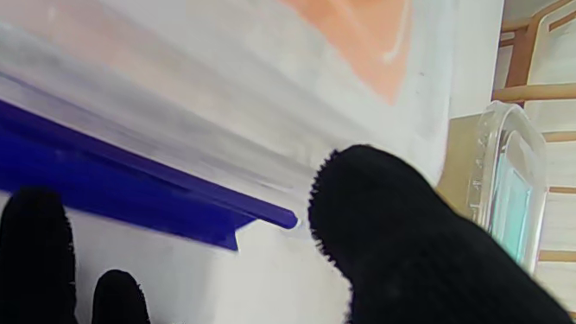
Find which of the spot at pixel (318,307) and the spot at pixel (400,263) lies farther from the camera.
a: the spot at pixel (318,307)
b: the spot at pixel (400,263)
=> a
Please estimate how far the spot at pixel (356,212) lies from the spot at pixel (318,307).
a: 321 mm
b: 537 mm
c: 191 mm
d: 901 mm
=> c
what is distance of the spot at pixel (574,291) to the camera
a: 478 mm
b: 701 mm
=> a
How far does the spot at pixel (38,130) lie from the point of view of this shot?
a: 28 mm
b: 60 mm
c: 126 mm
=> c
